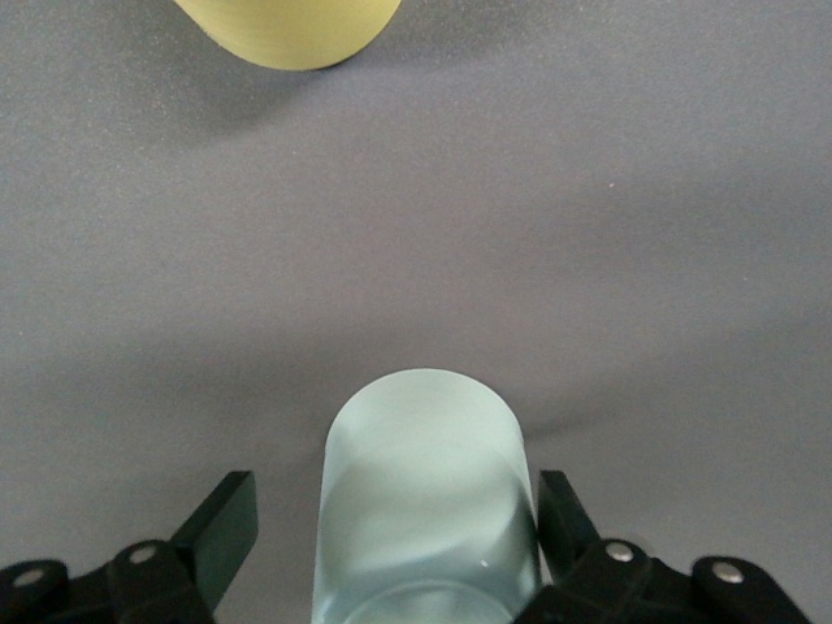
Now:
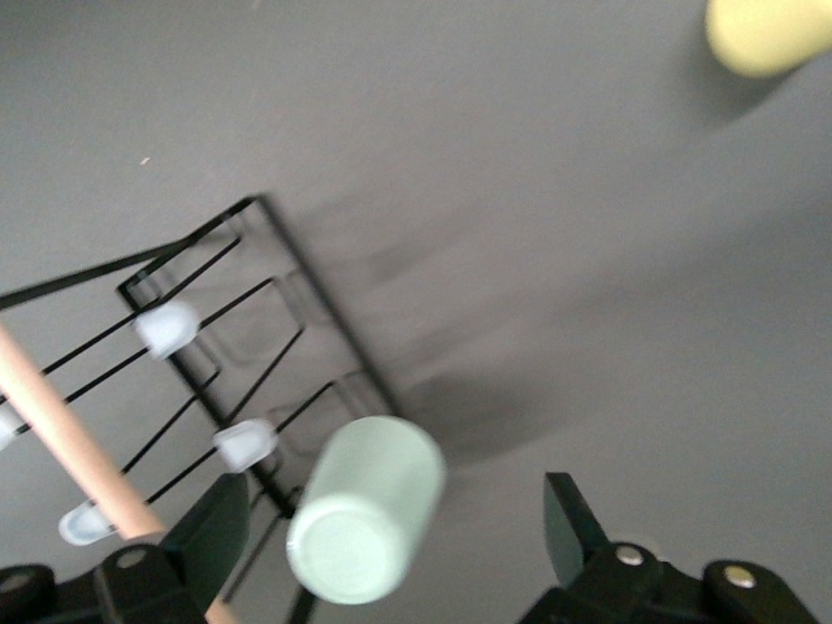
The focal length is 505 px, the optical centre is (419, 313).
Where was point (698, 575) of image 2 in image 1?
on the gripper
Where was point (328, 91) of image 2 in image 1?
out of view
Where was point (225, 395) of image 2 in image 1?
out of view
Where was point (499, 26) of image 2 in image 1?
out of view
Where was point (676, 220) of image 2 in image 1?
[106, 306]
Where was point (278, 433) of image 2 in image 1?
out of view
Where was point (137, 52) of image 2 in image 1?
out of view
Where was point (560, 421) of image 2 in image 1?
out of view
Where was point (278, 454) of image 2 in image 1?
out of view
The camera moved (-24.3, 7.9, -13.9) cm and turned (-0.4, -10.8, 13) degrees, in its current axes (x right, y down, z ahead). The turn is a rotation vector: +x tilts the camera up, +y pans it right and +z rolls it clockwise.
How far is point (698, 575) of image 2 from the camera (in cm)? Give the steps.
Match in image 1: it moves with the camera, so can't triangulate
Depth ≈ 41.0 cm
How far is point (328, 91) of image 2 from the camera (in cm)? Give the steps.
Match in image 1: out of view, so can't triangulate
Depth ≈ 32.5 cm
